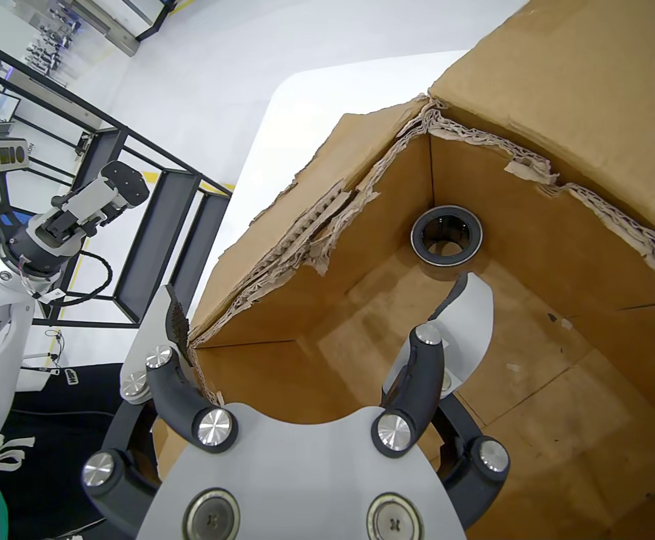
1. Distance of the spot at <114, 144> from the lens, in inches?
Approximately 33.9 inches
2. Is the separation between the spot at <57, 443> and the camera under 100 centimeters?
Yes
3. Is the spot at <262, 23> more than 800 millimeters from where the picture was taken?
Yes
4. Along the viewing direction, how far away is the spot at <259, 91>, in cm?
Approximately 165.7 centimeters
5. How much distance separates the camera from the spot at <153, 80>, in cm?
Approximately 260.7 centimeters
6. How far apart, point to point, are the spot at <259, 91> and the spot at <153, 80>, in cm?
Approximately 187.5 centimeters
